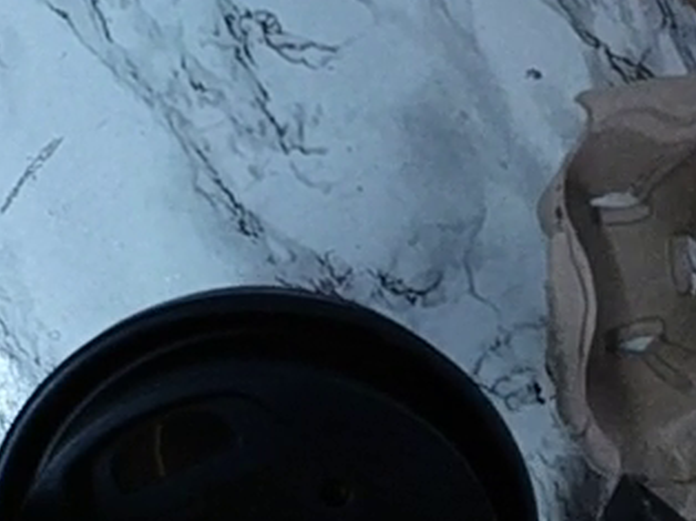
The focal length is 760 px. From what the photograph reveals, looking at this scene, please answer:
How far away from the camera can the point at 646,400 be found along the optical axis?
204mm

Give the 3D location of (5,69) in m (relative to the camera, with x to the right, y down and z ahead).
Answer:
(-0.107, -0.058, 0.216)

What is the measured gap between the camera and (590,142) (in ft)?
0.622

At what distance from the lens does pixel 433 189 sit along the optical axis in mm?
228

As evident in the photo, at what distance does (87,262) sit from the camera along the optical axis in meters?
0.217

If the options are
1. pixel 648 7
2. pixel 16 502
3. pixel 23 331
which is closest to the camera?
pixel 16 502

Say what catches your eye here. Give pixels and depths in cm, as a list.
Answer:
- lid [269,519]: 10.5 cm

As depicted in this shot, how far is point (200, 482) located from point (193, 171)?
133mm

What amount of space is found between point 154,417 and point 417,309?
0.131m

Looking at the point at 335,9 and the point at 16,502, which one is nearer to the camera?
the point at 16,502

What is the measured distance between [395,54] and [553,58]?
0.170ft

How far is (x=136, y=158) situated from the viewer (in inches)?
8.64

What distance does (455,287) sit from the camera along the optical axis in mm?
228

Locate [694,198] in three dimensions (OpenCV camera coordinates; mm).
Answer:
(112, -17, 229)

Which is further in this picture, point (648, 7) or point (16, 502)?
point (648, 7)

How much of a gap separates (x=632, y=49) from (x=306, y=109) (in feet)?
0.365

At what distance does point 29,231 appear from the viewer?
0.707ft

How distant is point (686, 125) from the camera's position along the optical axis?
19.1 centimetres
